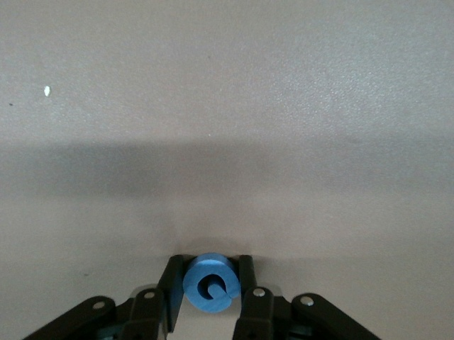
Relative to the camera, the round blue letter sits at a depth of 5.9 inches.
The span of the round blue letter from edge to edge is 1.2 inches.
